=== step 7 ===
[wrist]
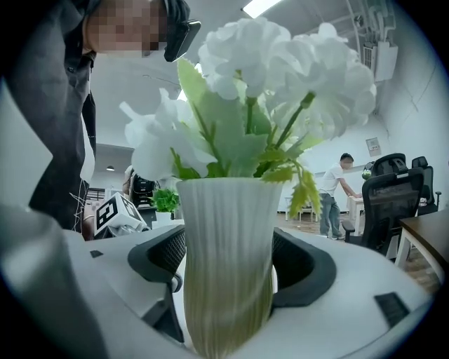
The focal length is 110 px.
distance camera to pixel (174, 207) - 23 inches
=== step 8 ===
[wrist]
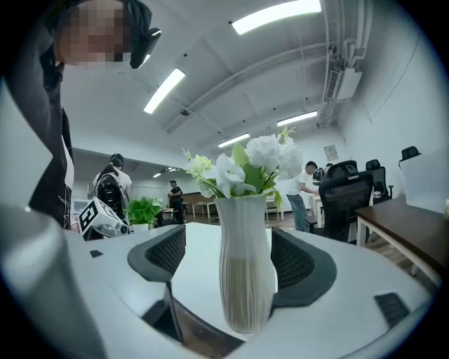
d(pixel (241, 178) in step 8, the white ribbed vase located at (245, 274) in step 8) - 5 inches
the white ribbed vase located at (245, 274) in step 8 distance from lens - 4 inches
